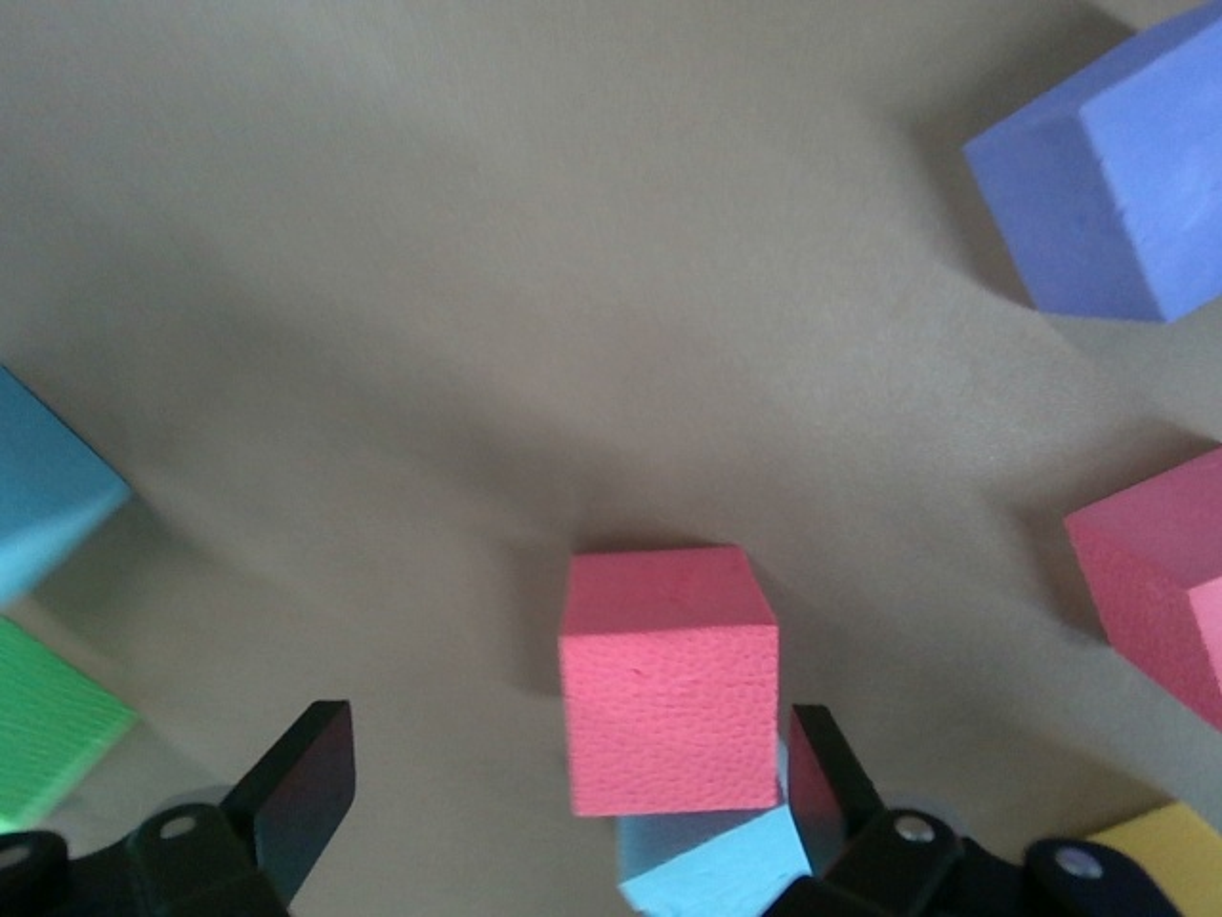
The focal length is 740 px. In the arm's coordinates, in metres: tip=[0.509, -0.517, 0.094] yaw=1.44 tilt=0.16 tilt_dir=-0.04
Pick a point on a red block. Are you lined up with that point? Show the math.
Red block: at (669, 671)
Going straight down, the gripper lands at: (576, 662)
Error right in the picture ≈ 0.025 m
Error up in the picture ≈ -0.004 m
Picture right, in the arm's axes = (cos(yaw), sin(yaw)) = (cos(1.44), sin(1.44)) = (0.130, 0.991)
Picture up, in the arm's axes = (-sin(yaw), cos(yaw)) = (-0.991, 0.130)
Move = error right × picture right + error up × picture up = 0.025 × (0.130, 0.991) + (-0.004) × (-0.991, 0.130) = (0.007, 0.024) m
New position = tip + move = (0.509, -0.517) + (0.007, 0.024) = (0.516, -0.493) m
Length of the move = √(0.007² + 0.024²) = 0.025 m
Lined up (within 0.02 m)? 0.025 ≥ 0.02, so no
